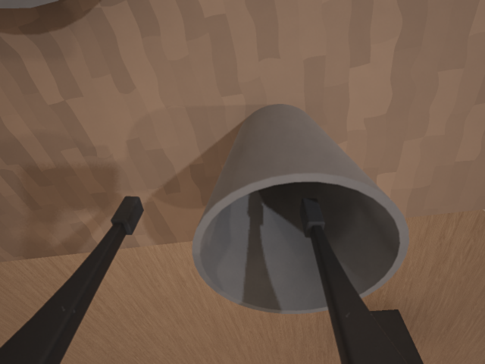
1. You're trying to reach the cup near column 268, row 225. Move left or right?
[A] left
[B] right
[B] right
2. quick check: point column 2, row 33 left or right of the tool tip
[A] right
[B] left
[B] left
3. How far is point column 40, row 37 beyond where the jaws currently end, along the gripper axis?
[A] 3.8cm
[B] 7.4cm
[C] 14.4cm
[B] 7.4cm
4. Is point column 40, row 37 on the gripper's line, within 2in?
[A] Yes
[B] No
[B] No
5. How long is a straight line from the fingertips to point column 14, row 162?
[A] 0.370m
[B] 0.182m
[B] 0.182m
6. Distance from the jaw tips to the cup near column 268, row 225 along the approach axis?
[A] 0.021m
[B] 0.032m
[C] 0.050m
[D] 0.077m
[A] 0.021m
